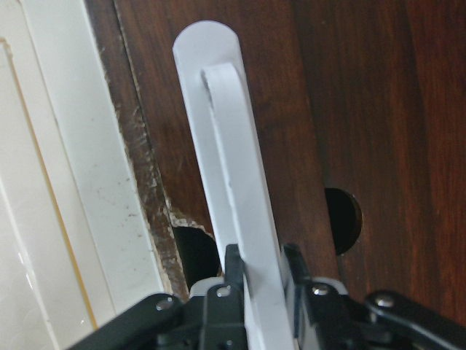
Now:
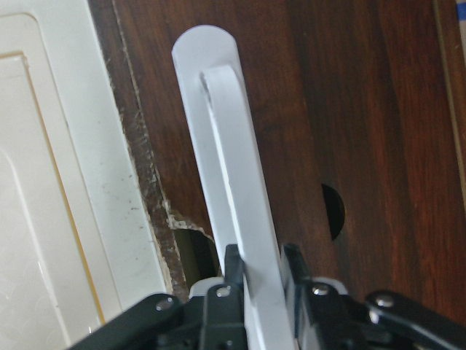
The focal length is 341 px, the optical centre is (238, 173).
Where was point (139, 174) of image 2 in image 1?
[137, 178]
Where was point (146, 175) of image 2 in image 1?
[146, 179]
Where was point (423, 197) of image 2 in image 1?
[446, 203]
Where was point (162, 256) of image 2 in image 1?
[163, 267]
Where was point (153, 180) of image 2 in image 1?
[154, 185]
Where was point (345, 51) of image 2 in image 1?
[367, 42]
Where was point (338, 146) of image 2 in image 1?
[357, 147]
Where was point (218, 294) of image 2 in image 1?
on the gripper
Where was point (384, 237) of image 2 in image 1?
[403, 246]
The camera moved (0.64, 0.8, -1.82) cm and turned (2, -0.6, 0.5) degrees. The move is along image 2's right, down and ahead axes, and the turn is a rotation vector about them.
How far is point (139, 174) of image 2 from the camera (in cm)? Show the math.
In image 1: (137, 178)
Lens distortion: small
With the camera's turn undone = (137, 178) rotated by (-2, 0.6, -0.5) degrees = (141, 191)
Shift in y = 191 − 174 = 17 px
Pixels from centre = 191 − 173 = 18 px
Depth = (focal length × move down − pixels from centre × move ahead) ÷ shift = (341 × 0.8 − 18 × (-1.82)) ÷ 17 = (272.8 − (-32.76)) ÷ 17 = 305.56 ÷ 17 = 18.0 cm
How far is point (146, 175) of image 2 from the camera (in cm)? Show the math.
In image 1: (146, 179)
Lens distortion: small
With the camera's turn undone = (146, 179) rotated by (-2, 0.6, -0.5) degrees = (150, 192)
Shift in y = 192 − 175 = 17 px
Pixels from centre = 192 − 173 = 19 px
Depth = (focal length × move down − pixels from centre × move ahead) ÷ shift = (341 × 0.8 − 19 × (-1.82)) ÷ 17 = (272.8 − (-34.58)) ÷ 17 = 307.38 ÷ 17 = 18.1 cm
